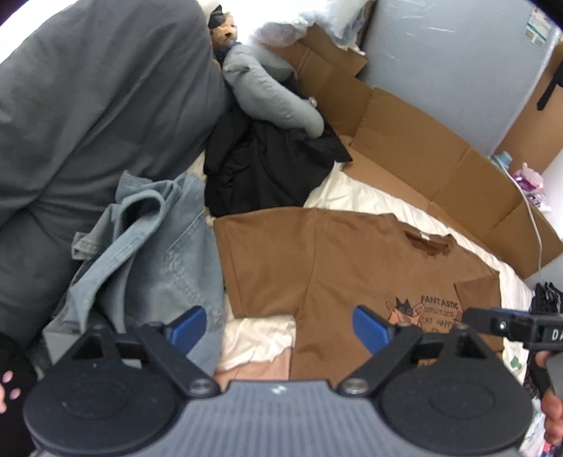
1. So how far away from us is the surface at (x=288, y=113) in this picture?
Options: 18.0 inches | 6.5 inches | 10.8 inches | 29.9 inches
18.0 inches
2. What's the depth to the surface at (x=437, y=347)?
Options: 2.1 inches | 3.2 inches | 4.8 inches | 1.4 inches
3.2 inches
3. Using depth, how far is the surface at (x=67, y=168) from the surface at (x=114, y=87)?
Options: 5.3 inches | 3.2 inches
5.3 inches
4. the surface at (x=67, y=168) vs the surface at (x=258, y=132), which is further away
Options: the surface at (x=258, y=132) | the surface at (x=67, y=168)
the surface at (x=258, y=132)
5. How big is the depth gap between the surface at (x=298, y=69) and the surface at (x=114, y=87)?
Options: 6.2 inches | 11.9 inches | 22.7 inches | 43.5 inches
11.9 inches
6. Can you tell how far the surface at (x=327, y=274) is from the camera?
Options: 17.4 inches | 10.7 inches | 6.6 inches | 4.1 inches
17.4 inches
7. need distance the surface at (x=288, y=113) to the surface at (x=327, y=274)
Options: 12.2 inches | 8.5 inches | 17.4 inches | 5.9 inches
12.2 inches
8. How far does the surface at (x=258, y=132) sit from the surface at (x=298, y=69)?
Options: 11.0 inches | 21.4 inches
11.0 inches
